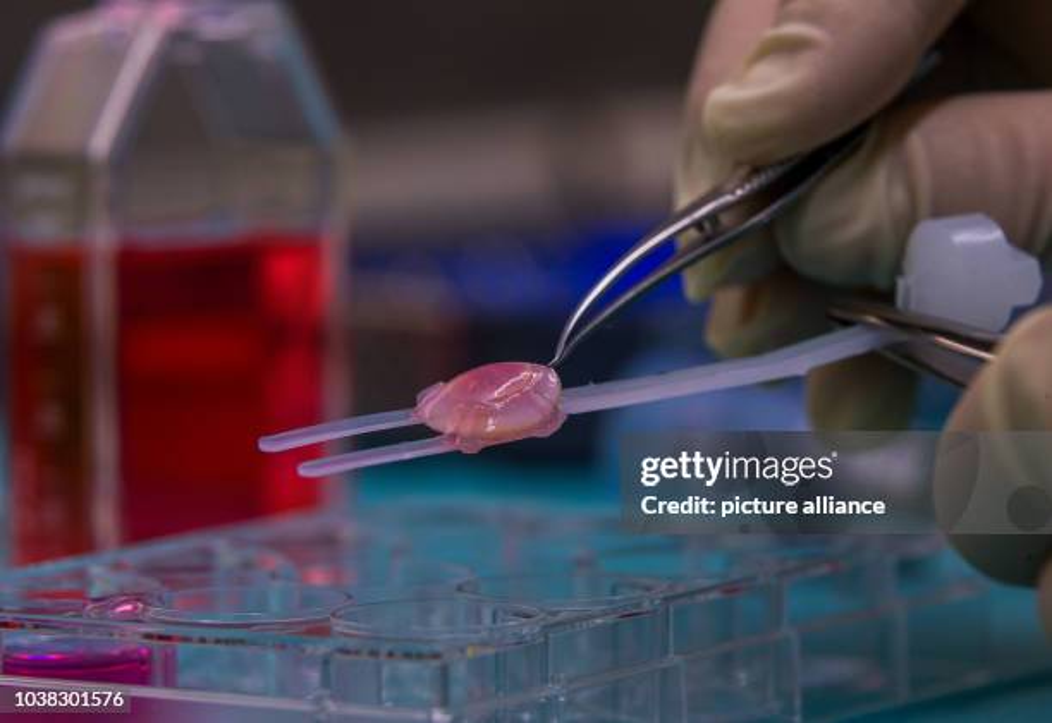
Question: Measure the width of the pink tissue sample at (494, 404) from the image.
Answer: I'd put it at 9 mm.

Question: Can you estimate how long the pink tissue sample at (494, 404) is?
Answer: Probably 17 mm.

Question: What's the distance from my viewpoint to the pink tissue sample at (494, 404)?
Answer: Roughly 273 mm.

